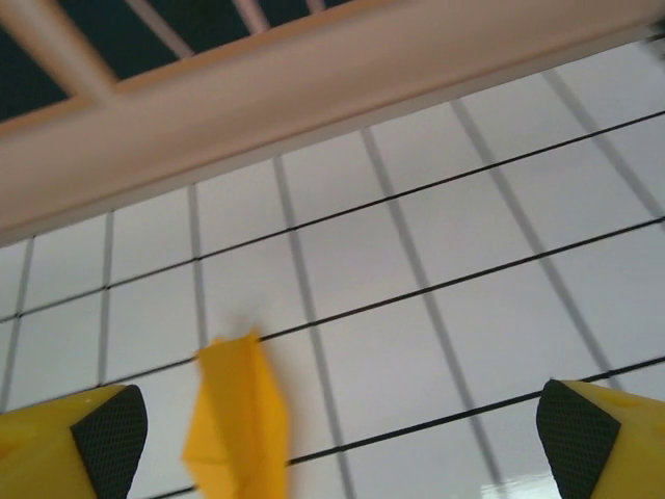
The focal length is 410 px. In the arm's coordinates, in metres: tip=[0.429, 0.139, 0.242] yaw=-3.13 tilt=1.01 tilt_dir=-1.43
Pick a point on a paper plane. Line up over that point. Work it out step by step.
Paper plane: pixel (238, 416)
Where the gripper would land: (409, 465)
Offset right in the picture ~ -0.126 m
Offset up in the picture ~ 0.034 m
Picture right, in the arm's axes = (cos(yaw), sin(yaw)) = (cos(-3.13), sin(-3.13)) = (-1.000, -0.012)
Picture up, in the arm's axes = (-sin(yaw), cos(yaw)) = (0.012, -1.000)
Move = offset right * picture right + offset up * picture up = -0.126 * (-1.000, -0.012) + 0.034 * (0.012, -1.000) = (0.126, -0.032) m
Goal = tip + move = (0.429, 0.139) + (0.126, -0.032) = (0.555, 0.107) m
Length of the move = sqrt(0.126**2 + (-0.032)**2) = 0.130 m
Lined up before moving (within 0.02 m)? 0.130 >= 0.02, so no
